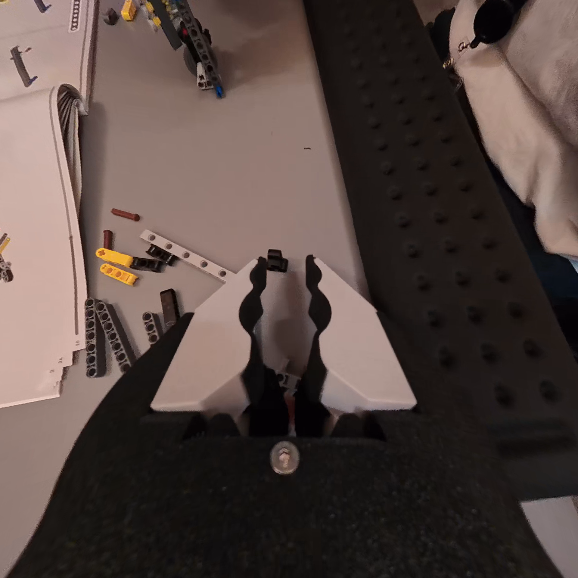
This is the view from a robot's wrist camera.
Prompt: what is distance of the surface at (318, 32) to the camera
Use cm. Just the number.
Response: 22.8

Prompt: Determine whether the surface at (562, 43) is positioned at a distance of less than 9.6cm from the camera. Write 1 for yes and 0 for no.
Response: 0

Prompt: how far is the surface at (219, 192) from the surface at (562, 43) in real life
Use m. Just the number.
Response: 0.276

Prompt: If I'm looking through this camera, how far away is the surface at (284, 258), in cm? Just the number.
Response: 17.1

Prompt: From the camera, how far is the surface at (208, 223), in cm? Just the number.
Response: 19.2

